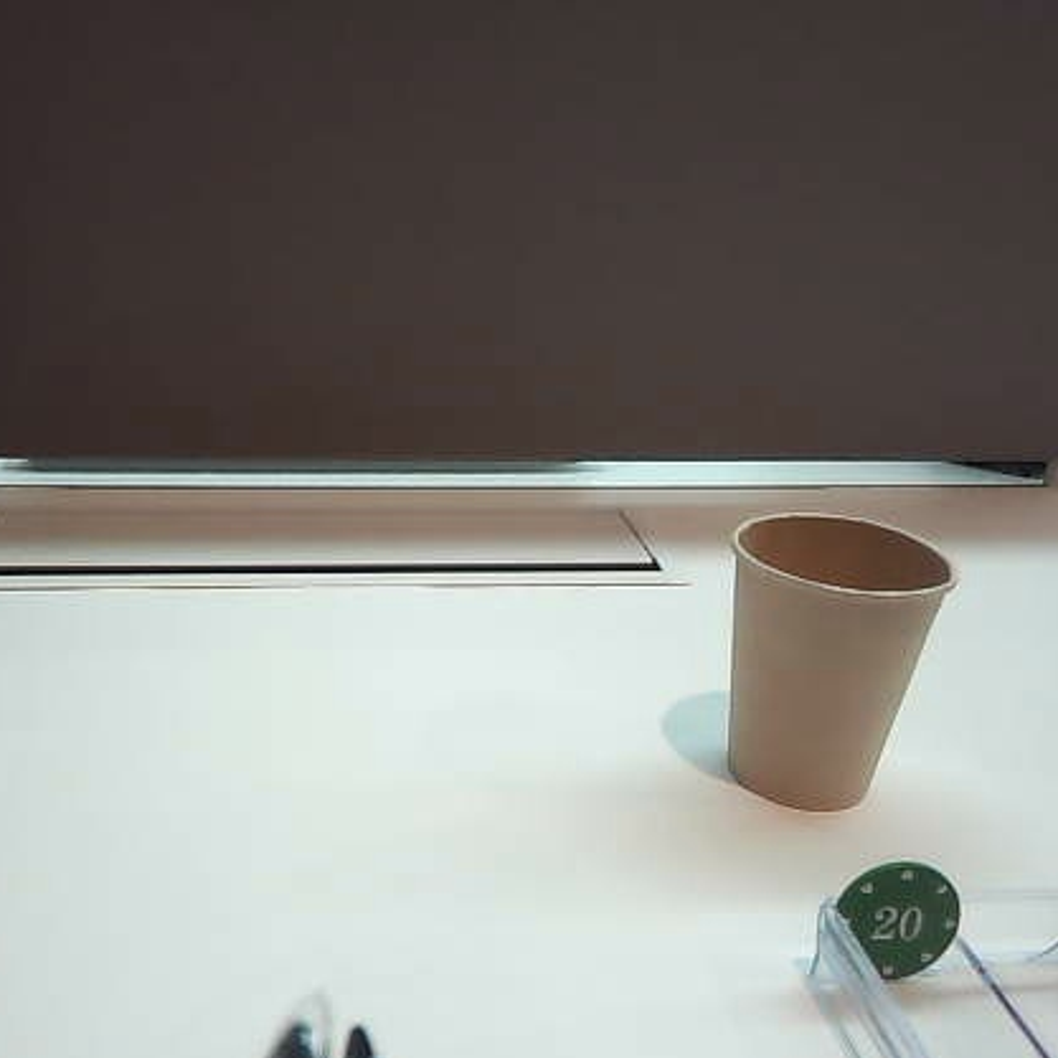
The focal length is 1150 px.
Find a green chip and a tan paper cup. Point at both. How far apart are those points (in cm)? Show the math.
Green chip: pixel (901, 907), depth ≈ 33.5 cm
Tan paper cup: pixel (838, 594), depth ≈ 37.8 cm
Difference across the image ≈ 9.1 cm
Depth difference = 37.8 − 33.5 = 4.3 cm
Straight-line distance = √(difference across the image² + depth difference²) = √(9.1² + 4.3²) = 10.1 cm
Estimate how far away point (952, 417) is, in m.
0.73
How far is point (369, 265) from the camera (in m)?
0.65
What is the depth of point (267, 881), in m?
0.38
